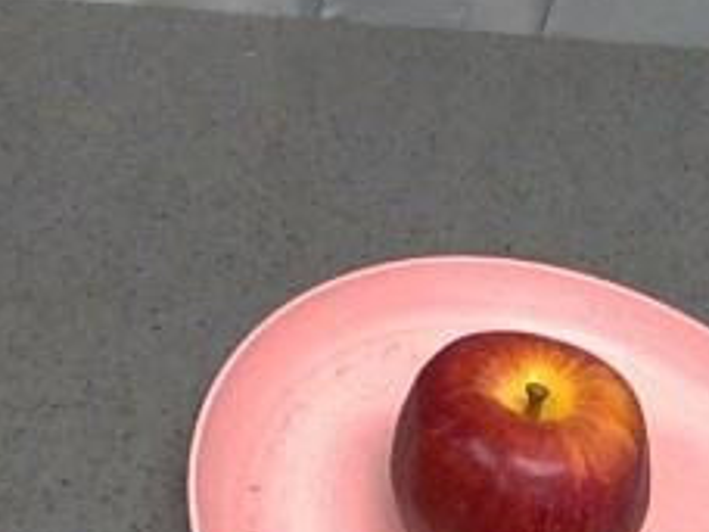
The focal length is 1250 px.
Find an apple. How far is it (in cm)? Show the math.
Pixel: (520, 437)
Edge pixels: (403, 411), (640, 529)
Size in pixels = √((640 − 403)² + (529 − 411)²) = 265 px
Real size ≈ 7.4 cm
Depth = focal length × real size / size in pixels = 1250 × 7.4 / 265 = 34.9 cm
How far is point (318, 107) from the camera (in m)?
0.63
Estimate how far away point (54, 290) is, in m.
0.51
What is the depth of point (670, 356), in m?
0.47
